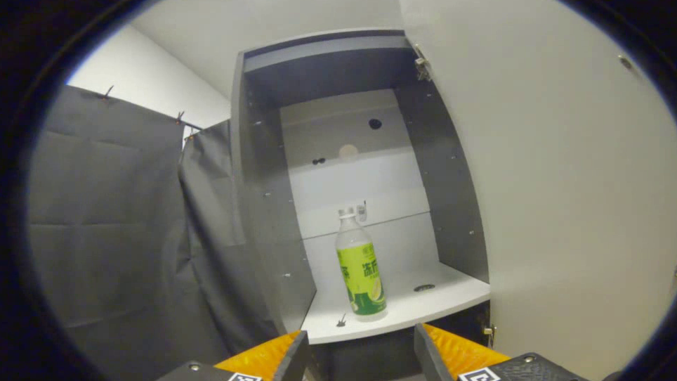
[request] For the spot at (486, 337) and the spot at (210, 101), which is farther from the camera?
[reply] The spot at (210, 101)
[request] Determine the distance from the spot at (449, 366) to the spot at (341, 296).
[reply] Roughly 18.0 in
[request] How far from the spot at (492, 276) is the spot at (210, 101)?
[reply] Roughly 107.5 in
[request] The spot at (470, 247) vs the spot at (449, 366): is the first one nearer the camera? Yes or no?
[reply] No
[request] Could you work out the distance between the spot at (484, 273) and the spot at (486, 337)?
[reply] Roughly 6.9 in
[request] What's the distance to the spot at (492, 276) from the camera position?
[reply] Roughly 11.7 in
